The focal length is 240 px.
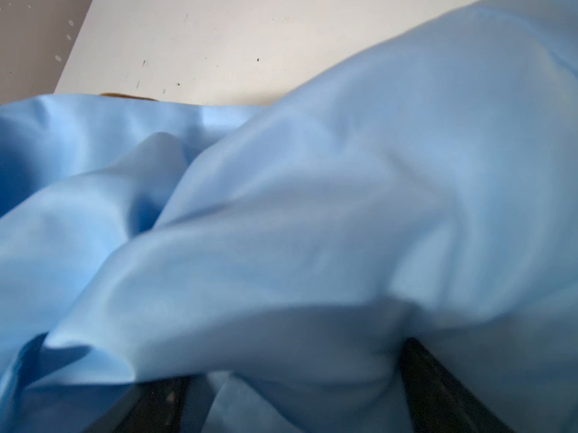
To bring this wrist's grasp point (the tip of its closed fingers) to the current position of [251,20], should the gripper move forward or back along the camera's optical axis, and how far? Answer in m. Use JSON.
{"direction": "forward", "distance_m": 0.205}

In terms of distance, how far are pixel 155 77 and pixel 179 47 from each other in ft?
0.171

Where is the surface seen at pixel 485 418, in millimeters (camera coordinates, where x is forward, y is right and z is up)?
(60, 49, -47)

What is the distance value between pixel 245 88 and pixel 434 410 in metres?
0.295

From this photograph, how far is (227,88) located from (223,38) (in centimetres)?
7.8

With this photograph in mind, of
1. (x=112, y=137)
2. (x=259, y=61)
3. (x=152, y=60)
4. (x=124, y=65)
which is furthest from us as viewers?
(x=124, y=65)

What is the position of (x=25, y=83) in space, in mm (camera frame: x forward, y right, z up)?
(476, -506, 239)

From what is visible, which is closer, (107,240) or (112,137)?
(107,240)

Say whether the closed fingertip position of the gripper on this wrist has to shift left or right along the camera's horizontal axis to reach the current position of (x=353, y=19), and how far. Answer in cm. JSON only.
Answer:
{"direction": "right", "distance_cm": 6.2}

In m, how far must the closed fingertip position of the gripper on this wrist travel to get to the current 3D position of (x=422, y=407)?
0.045

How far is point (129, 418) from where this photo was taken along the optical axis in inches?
2.51

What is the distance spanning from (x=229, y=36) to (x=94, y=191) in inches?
12.29

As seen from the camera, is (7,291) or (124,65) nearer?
(7,291)

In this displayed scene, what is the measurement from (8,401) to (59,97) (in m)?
0.100

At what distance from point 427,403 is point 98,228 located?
0.381 ft

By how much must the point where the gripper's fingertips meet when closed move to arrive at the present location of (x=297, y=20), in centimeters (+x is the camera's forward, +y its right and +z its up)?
(17.6, 0.7, 25.6)

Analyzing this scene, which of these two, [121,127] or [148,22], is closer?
[121,127]

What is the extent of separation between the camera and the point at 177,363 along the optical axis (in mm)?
70

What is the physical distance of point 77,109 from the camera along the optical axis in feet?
0.340

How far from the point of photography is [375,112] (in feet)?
0.231

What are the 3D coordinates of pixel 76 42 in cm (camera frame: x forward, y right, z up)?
(53.3, -45.9, 35.2)

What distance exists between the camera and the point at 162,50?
0.361 m

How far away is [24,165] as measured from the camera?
10.2cm

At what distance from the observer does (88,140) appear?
0.106 m

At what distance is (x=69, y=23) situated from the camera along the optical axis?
20.46 inches

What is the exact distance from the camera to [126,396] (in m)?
0.069

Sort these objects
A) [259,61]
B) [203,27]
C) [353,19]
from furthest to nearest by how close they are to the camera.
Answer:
[203,27] → [259,61] → [353,19]
